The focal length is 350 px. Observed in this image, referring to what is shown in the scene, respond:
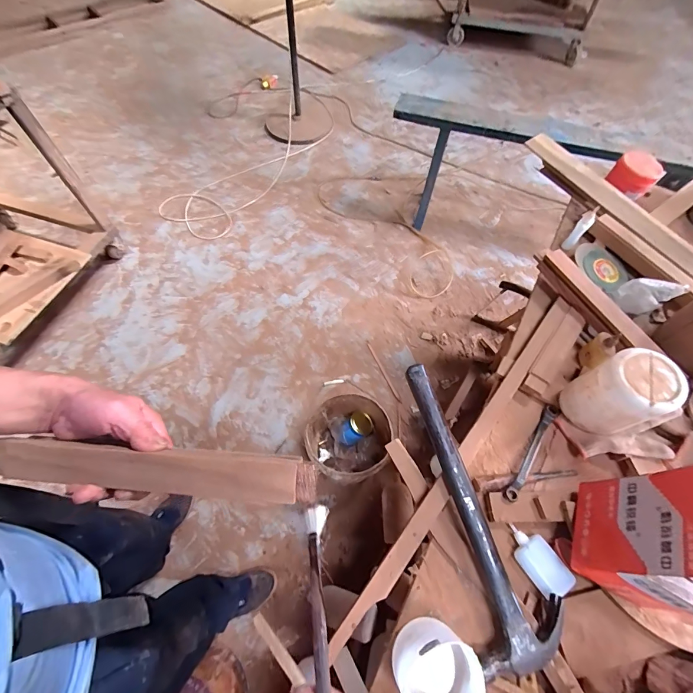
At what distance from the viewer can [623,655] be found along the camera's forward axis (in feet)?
1.481

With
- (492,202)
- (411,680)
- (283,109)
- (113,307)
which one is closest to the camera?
(411,680)

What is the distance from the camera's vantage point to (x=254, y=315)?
149.4cm

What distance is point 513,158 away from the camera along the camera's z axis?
209.2cm

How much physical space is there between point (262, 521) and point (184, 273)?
3.598ft

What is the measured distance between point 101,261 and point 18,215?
370 mm

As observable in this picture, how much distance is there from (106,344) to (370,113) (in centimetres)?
214.5

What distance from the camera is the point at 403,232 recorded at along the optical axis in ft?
5.757

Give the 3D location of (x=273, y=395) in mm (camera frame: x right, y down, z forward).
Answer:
(-283, 188, 1351)

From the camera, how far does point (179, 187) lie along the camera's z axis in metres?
1.775

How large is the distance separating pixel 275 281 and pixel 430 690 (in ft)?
4.694

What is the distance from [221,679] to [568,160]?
150.3cm

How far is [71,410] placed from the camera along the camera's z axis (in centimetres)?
32.6

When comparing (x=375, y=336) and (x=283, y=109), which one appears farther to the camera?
(x=283, y=109)

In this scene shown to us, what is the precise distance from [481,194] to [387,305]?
0.924 meters

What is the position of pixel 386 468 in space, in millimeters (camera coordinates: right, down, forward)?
(137, 418, 1204)

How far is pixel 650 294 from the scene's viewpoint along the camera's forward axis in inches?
27.43

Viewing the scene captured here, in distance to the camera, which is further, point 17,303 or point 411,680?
point 17,303

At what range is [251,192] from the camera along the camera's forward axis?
1826 mm

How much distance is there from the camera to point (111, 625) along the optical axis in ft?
1.201

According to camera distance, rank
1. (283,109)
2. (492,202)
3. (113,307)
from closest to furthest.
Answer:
(113,307) → (492,202) → (283,109)

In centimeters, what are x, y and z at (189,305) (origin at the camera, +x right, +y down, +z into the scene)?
(-67.6, -17.7, 151.4)

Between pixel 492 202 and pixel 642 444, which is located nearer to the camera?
pixel 642 444
